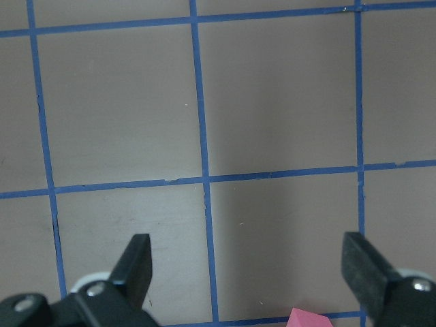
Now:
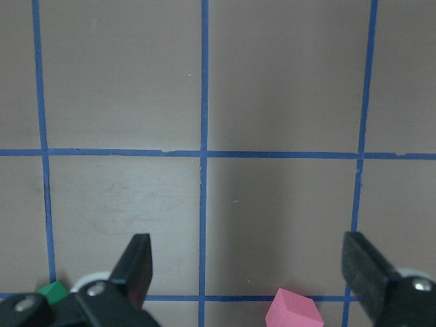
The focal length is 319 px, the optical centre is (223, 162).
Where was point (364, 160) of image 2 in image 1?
[365, 172]
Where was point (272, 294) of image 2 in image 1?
[287, 315]
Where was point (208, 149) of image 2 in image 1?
[210, 174]
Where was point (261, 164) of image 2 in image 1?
[263, 185]
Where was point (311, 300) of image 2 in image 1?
[326, 317]
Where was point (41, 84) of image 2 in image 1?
[45, 126]
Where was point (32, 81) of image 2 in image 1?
[36, 124]
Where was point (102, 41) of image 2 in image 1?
[100, 80]
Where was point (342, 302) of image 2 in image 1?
[358, 318]
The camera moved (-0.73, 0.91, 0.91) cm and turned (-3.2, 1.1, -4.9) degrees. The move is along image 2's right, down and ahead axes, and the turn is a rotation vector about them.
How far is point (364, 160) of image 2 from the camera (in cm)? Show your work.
Match in image 1: (365, 172)
Lens distortion: small
With the camera's turn undone = (365, 172) rotated by (3.2, -1.1, 4.9) degrees = (357, 166)
Parallax in x = 357 - 364 = -7 px, too small to triangulate
Depth by eye ≈ 48.9 cm
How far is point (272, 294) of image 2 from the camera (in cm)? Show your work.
Match in image 1: (287, 315)
Lens distortion: small
With the camera's turn undone = (287, 315) rotated by (3.2, -1.1, 4.9) degrees = (267, 298)
Parallax in x = 267 - 272 = -5 px, too small to triangulate
Depth by eye ≈ 52.0 cm
